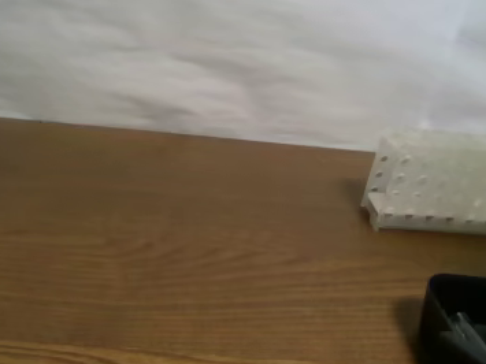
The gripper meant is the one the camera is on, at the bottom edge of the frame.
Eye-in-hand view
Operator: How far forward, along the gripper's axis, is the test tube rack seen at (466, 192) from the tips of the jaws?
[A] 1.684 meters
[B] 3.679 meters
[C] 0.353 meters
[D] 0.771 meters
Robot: [C] 0.353 meters
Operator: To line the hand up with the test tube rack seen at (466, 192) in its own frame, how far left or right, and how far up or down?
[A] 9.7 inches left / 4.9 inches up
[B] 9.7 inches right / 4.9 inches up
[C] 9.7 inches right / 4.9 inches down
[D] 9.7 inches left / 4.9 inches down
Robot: [C] 9.7 inches right / 4.9 inches down
